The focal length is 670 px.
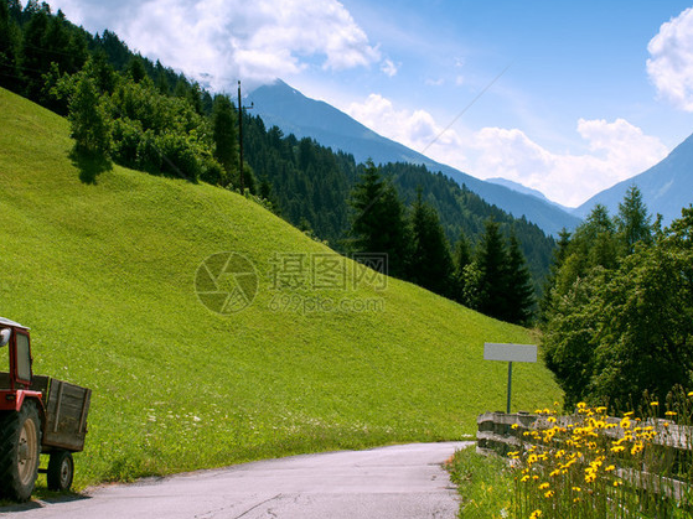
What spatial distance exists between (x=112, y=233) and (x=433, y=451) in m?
36.7

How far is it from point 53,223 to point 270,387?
84.5 feet

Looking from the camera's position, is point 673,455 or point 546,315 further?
point 546,315

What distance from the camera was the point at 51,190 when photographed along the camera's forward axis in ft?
182

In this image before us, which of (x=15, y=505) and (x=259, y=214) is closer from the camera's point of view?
(x=15, y=505)

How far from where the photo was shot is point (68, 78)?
7716cm

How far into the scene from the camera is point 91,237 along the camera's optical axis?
2013 inches

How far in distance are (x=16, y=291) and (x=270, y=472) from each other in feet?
87.1

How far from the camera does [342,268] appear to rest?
63.8 metres

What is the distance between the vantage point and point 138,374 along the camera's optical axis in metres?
30.2

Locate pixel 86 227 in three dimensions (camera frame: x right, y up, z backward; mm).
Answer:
(-20944, 2595, -52120)

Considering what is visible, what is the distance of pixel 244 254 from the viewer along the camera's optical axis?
56766mm

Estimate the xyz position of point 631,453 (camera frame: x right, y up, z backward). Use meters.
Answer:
(2.53, -1.75, -6.13)

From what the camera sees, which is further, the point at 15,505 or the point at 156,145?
the point at 156,145

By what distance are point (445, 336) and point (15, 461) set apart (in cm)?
5026

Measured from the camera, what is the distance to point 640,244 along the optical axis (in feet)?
118

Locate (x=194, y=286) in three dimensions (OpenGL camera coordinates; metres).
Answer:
(-11.74, -2.10, -50.31)

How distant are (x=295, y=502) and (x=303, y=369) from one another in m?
31.8

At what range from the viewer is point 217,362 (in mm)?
38151

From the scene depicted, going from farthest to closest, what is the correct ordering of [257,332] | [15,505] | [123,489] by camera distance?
[257,332] > [123,489] > [15,505]

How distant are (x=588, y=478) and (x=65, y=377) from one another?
80.0 feet

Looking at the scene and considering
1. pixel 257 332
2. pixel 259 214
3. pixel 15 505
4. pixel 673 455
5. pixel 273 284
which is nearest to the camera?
pixel 673 455

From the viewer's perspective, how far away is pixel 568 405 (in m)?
51.6
